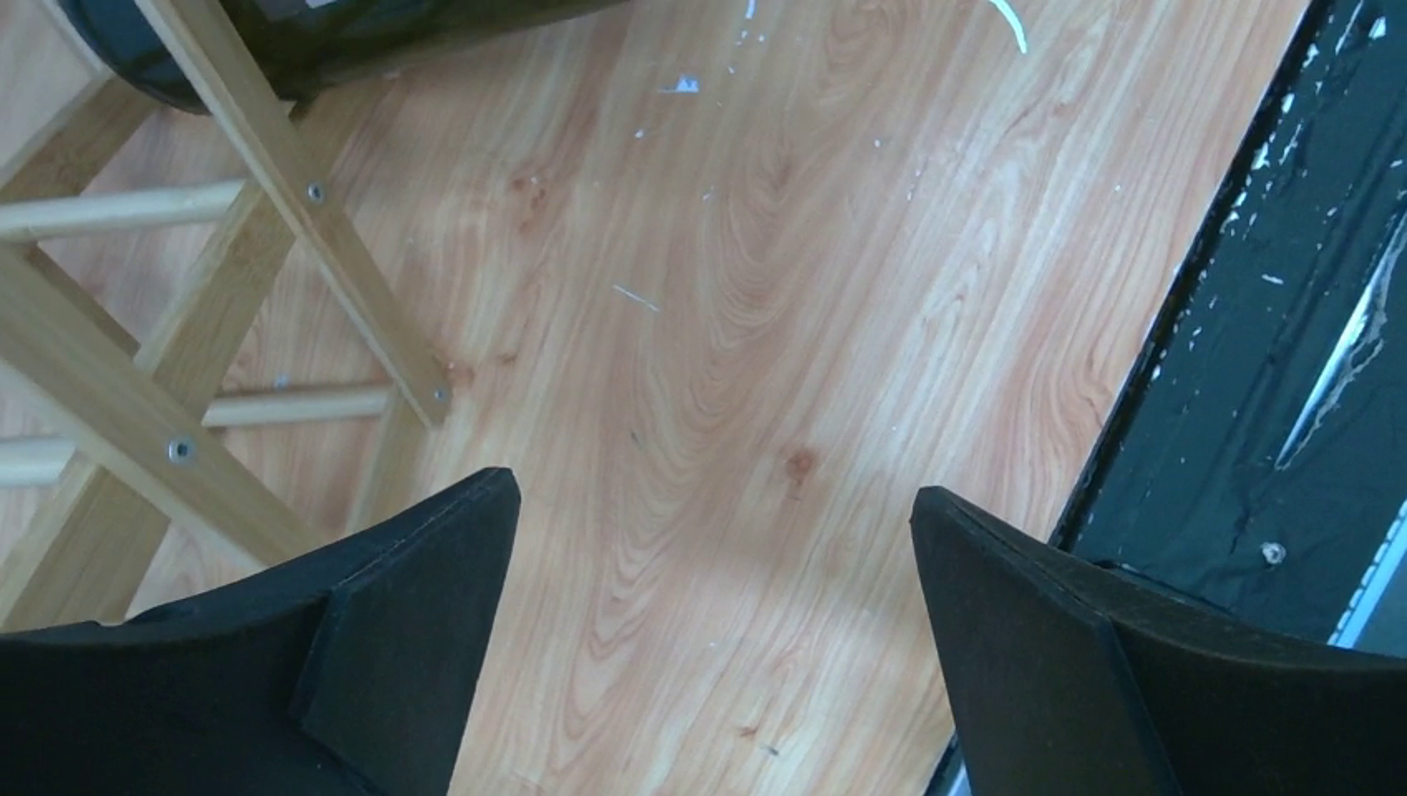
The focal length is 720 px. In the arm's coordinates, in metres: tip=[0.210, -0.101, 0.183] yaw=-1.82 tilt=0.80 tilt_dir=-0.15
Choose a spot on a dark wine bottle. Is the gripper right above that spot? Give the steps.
Dark wine bottle: at (324, 42)
Where the gripper would land: (757, 417)
Gap right in the picture ≈ -0.135 m
Gap up in the picture ≈ 0.126 m
Picture right, in the arm's axes = (cos(yaw), sin(yaw)) = (cos(-1.82), sin(-1.82)) = (-0.247, -0.969)
Picture up, in the arm's axes = (-sin(yaw), cos(yaw)) = (0.969, -0.247)
Move = gap right × picture right + gap up × picture up = -0.135 × (-0.247, -0.969) + 0.126 × (0.969, -0.247) = (0.155, 0.100) m
Target = tip + move = (0.210, -0.101) + (0.155, 0.100) = (0.365, -0.001) m
Length of the move = √(0.155² + 0.100²) = 0.184 m
Lined up (within 0.02 m)? 0.184 ≥ 0.02, so no
